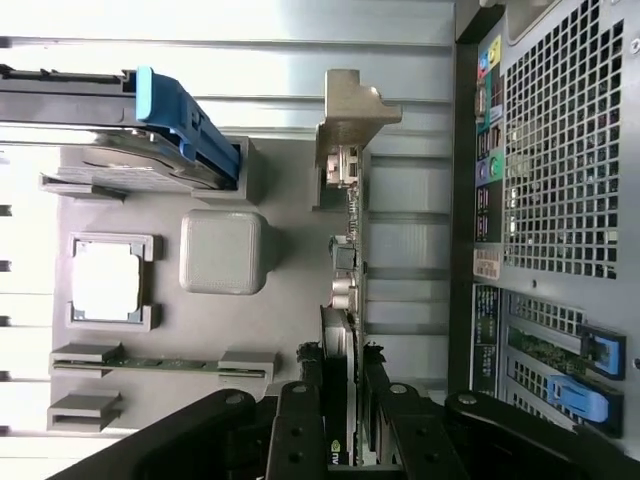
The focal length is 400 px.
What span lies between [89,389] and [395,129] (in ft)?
0.93

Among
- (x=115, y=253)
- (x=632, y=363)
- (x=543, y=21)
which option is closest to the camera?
(x=632, y=363)

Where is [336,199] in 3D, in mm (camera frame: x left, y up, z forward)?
(-12, 31, 271)

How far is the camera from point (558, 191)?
0.565 feet

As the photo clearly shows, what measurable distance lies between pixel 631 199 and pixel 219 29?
0.886 feet

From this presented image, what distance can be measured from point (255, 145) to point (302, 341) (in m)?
0.14

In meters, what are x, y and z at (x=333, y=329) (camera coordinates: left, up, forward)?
(-0.005, -0.031, 0.145)

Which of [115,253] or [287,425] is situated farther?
[115,253]

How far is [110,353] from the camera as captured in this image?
0.857 ft

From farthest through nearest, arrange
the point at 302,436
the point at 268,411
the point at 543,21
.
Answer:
the point at 543,21, the point at 268,411, the point at 302,436

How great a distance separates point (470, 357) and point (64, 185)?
0.28 m

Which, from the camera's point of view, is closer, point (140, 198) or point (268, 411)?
point (268, 411)

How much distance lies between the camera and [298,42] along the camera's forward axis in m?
0.28

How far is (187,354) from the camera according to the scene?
0.898 feet

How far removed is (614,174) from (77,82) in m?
0.19

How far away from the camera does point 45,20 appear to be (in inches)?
11.18

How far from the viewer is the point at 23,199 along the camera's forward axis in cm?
28.3

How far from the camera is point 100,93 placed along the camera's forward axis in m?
0.12

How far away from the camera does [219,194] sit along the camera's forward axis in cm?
23.8

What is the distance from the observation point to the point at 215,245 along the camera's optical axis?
134 mm

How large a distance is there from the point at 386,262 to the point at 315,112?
0.386 ft

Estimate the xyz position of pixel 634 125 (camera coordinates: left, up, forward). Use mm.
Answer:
(-106, 40, 131)

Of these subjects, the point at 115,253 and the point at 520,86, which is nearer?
the point at 520,86
